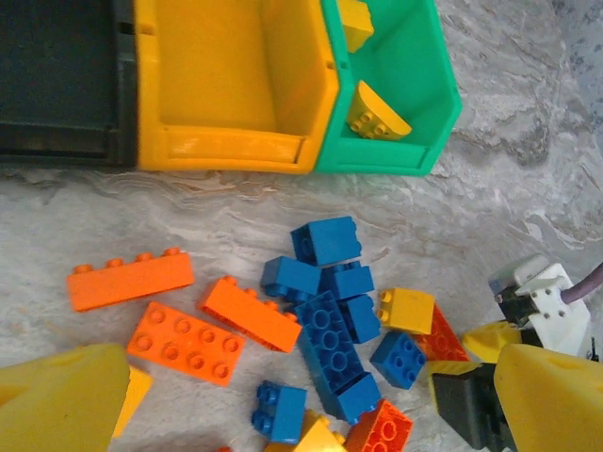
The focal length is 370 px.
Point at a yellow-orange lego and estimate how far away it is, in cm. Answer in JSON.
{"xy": [236, 306], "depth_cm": 22.7}
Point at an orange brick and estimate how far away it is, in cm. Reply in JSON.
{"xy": [172, 339], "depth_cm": 21.7}
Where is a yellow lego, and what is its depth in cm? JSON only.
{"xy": [407, 310], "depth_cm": 29.7}
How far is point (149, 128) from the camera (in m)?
0.208
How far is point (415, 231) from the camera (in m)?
0.352
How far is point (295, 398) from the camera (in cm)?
23.0
